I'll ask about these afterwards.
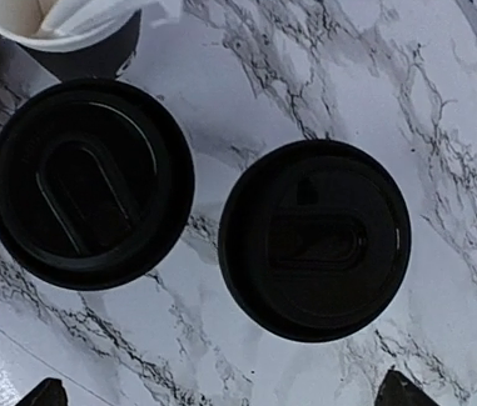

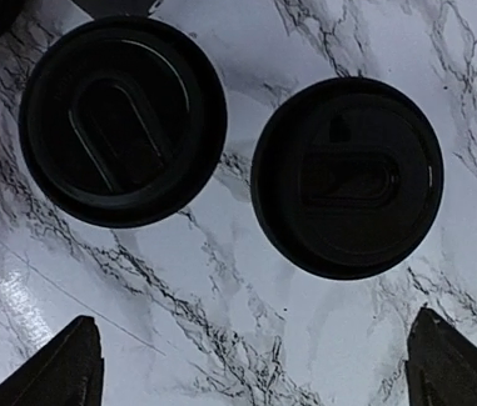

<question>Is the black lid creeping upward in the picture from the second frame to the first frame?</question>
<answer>No</answer>
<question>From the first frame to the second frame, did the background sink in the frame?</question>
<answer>No</answer>
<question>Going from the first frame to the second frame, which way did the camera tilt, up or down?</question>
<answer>Down</answer>
